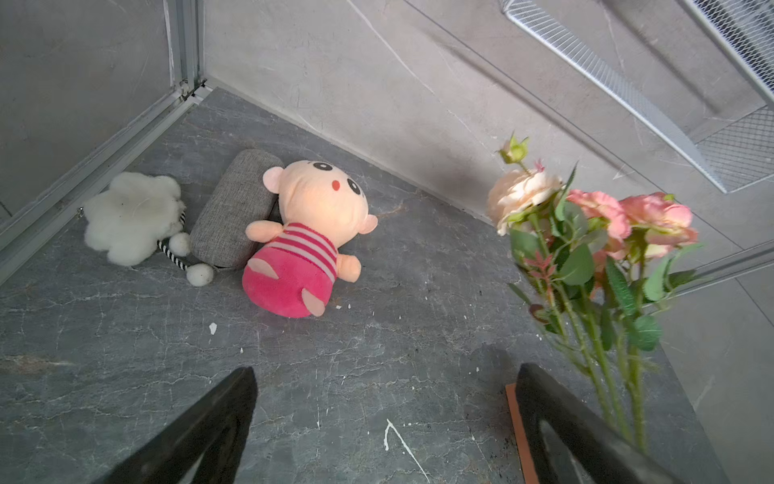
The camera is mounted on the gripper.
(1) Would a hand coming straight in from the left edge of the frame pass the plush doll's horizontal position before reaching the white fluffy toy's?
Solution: no
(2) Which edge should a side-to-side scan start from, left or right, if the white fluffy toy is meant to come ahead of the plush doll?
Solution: left
